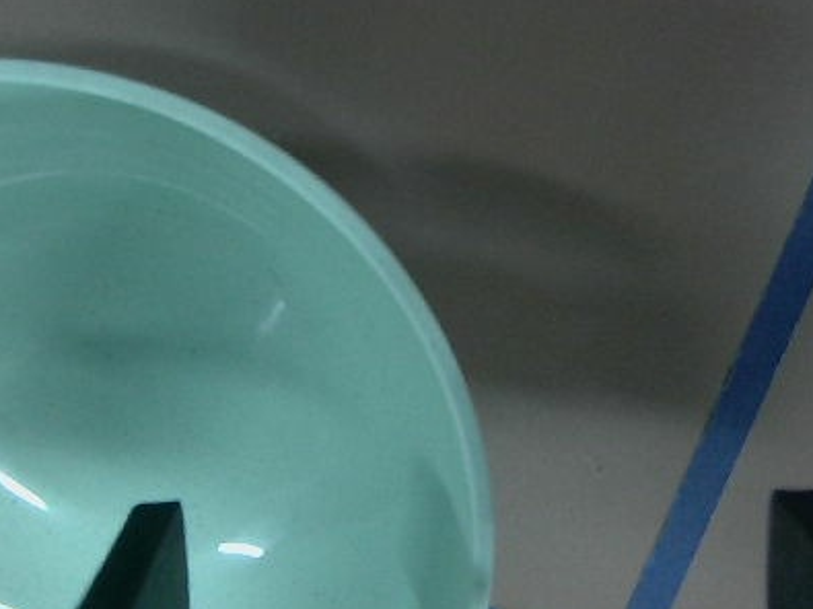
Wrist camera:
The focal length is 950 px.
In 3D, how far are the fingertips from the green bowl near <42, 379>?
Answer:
About 9.7 centimeters
